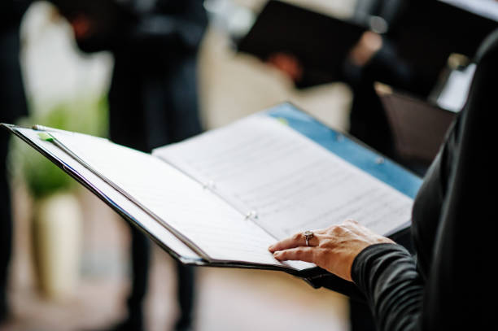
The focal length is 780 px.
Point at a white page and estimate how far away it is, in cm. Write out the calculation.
Pixel: (174, 198)
Opposite edges: (28, 130), (308, 267)
Apparent span = sqrt((308 - 28)^2 + (267 - 130)^2) = 312 px
Actual span ≈ 33.0 cm
Depth = focal length * actual span / apparent span = 780 * 33.0 / 312 = 82.5 cm
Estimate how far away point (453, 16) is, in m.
1.22
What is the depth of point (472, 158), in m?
0.62
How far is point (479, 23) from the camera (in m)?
1.20
